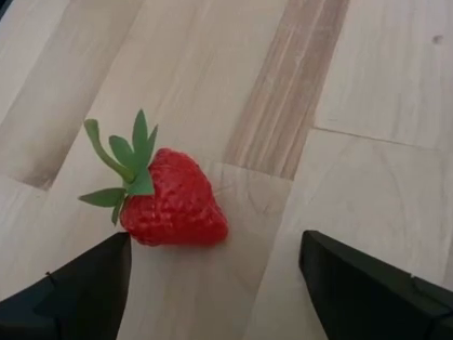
Quick one: in the hand's frame, is the strawberry near x=164, y=206 up or down from the tool line, and how far?
Answer: 1.3 cm up
How far to the left or right of where the gripper is pointing is the strawberry near x=164, y=206?
Answer: 1.6 cm left
How far into the scene is the strawberry near x=164, y=206, counting from the camera?
A: 10.5 cm
B: 6.7 cm
Answer: A
